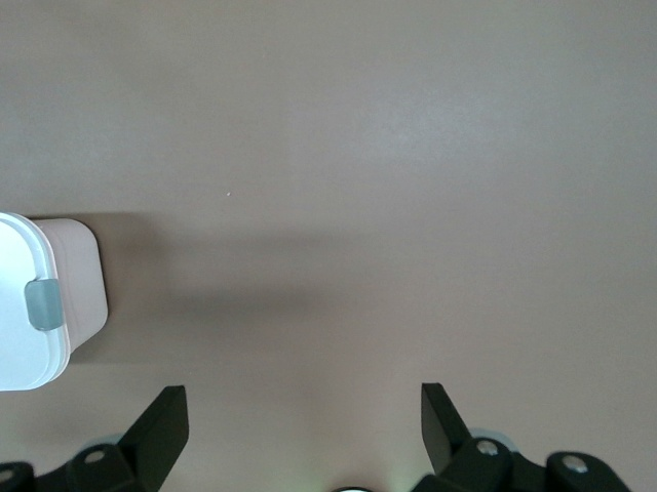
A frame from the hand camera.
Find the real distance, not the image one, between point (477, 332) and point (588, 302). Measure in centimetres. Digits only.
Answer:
17.4
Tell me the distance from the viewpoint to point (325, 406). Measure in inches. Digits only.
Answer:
26.5
